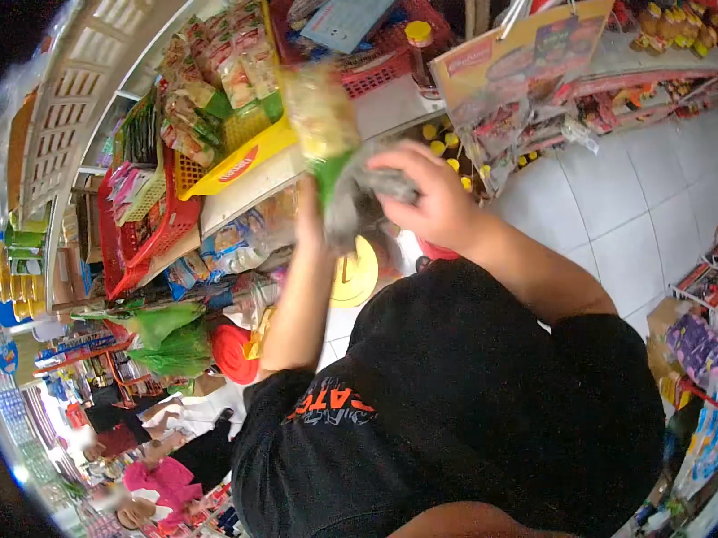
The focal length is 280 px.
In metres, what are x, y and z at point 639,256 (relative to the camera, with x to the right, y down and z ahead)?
(1.698, -0.049, 1.020)

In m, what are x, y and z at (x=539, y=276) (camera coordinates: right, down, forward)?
(0.190, 0.010, 0.248)

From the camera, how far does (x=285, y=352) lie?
35.9 centimetres

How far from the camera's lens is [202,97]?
0.421 m

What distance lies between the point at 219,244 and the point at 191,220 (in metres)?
0.374

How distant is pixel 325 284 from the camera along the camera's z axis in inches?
13.89

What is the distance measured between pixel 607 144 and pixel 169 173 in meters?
1.833

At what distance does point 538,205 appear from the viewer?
1153 millimetres

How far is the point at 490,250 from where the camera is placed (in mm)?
245

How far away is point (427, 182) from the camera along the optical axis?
0.215 meters

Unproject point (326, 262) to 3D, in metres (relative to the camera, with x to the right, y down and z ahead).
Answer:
(-0.040, -0.008, 0.338)

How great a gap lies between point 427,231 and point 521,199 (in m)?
1.255

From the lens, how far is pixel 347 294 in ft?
3.590

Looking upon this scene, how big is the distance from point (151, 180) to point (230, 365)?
117.0 centimetres

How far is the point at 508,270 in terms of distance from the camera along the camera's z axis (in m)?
0.251

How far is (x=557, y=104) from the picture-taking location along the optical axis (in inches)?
11.60
